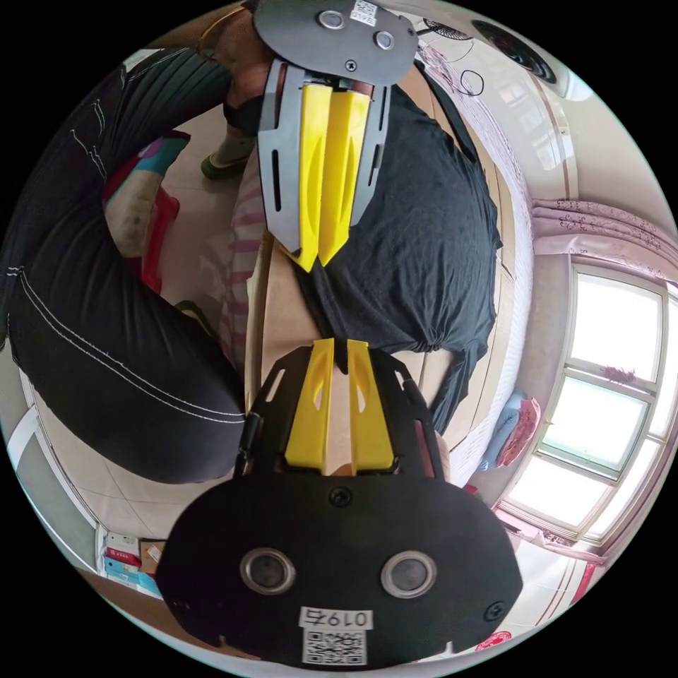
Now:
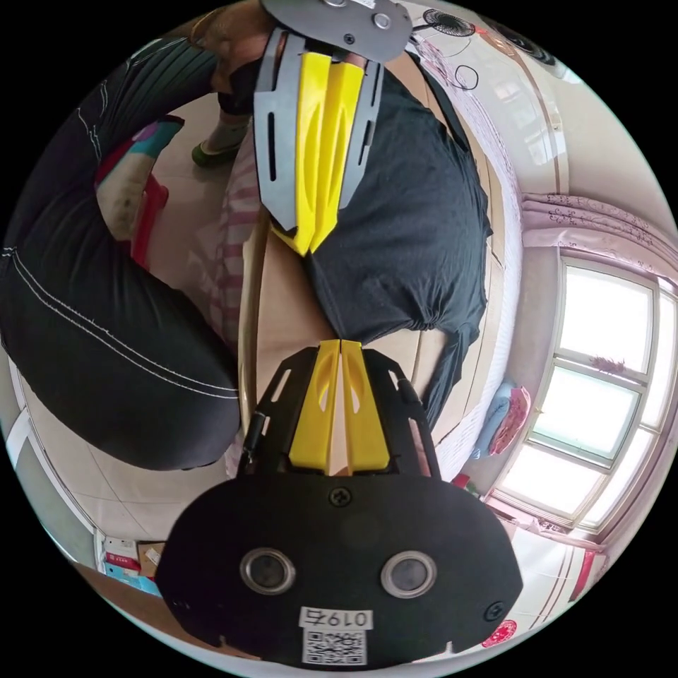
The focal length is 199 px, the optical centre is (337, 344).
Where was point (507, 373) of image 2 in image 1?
[517, 384]
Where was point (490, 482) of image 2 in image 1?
[497, 494]
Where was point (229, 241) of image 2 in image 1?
[235, 268]
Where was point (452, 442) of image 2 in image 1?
[458, 455]
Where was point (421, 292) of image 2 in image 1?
[426, 314]
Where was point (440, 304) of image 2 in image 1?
[445, 324]
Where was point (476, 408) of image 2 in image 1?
[484, 421]
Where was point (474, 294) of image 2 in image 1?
[482, 310]
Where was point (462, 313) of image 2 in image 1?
[469, 331]
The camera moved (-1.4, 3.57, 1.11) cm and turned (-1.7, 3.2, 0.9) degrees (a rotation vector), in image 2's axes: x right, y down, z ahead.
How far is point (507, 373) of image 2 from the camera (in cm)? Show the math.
In image 1: (517, 384)
Lens distortion: too large to triangulate
Depth ~ 217.7 cm
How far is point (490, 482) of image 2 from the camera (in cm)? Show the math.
In image 1: (497, 494)
Lens distortion: too large to triangulate
Depth ~ 226.4 cm
